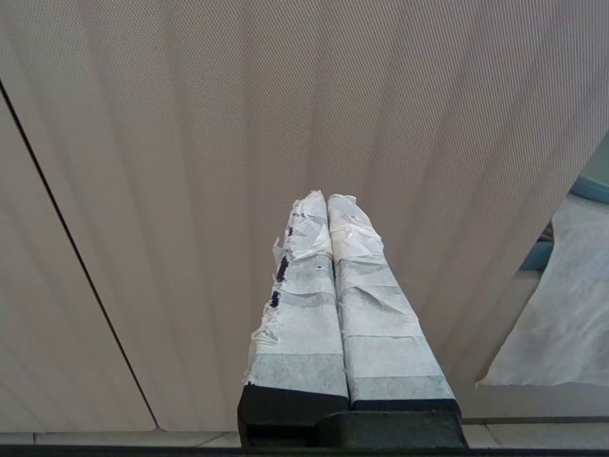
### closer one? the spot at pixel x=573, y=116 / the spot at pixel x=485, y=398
spot at pixel x=573, y=116

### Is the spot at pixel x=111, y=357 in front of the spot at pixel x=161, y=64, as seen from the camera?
No

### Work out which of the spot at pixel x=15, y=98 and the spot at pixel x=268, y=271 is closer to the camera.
spot at pixel x=15, y=98

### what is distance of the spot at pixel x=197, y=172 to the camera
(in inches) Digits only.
12.2

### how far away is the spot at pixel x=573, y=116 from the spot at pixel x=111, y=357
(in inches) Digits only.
20.6

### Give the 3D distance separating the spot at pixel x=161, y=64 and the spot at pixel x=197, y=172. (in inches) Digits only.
3.2

